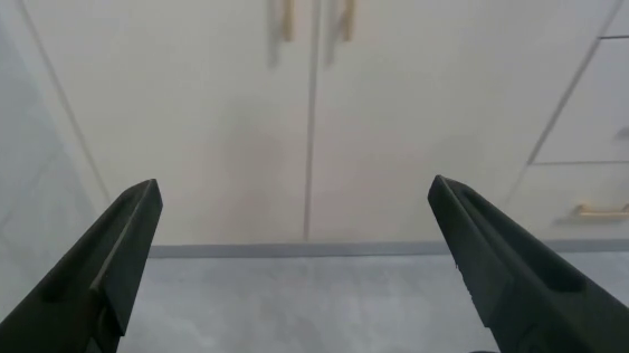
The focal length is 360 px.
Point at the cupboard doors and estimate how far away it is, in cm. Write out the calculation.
Position in the image: (193, 123)
Edges: (77, 121), (305, 121)
Size in pixels = 305 - 77 = 228 px
Real size ≈ 38.7 cm
Distance = focal length · real size / size in pixels = 360 · 38.7 / 228 = 61.1 cm
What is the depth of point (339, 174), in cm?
68.9
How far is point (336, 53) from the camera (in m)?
0.531
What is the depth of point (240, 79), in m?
0.560
